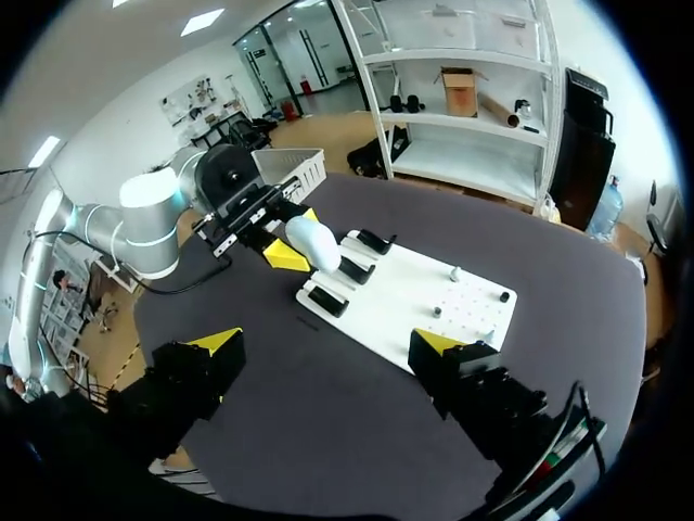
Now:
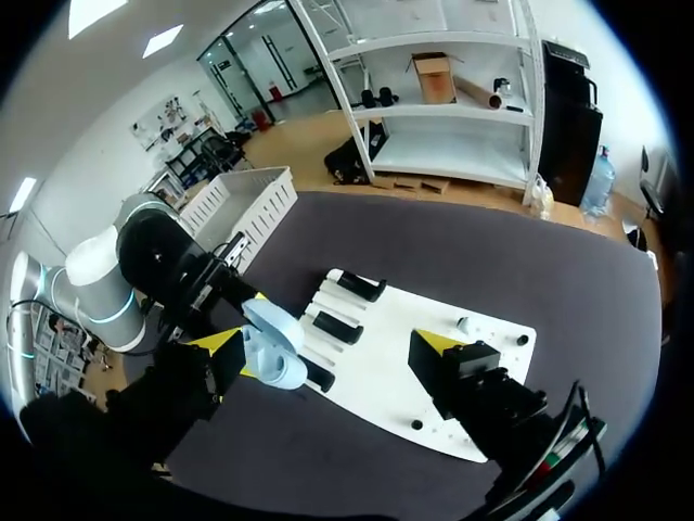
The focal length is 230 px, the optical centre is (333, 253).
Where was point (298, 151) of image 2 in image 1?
[323, 145]
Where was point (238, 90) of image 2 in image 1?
[270, 79]
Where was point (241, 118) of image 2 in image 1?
[270, 107]
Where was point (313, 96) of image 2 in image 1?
[343, 94]
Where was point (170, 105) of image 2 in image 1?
[202, 85]
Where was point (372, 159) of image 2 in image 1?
[393, 160]
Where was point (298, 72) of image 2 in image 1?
[331, 69]
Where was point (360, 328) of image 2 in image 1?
[372, 267]
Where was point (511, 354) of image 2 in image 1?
[494, 307]
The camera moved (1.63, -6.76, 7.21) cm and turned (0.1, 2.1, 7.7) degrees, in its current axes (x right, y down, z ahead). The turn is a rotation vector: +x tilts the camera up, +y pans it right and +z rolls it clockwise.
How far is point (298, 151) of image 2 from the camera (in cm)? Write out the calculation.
Match in image 1: (323, 145)
Lens distortion: too large to triangulate
Depth by eye: about 255.5 cm
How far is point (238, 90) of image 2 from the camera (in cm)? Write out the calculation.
Match in image 1: (270, 79)
Lens distortion: too large to triangulate
Depth by eye: about 327.1 cm
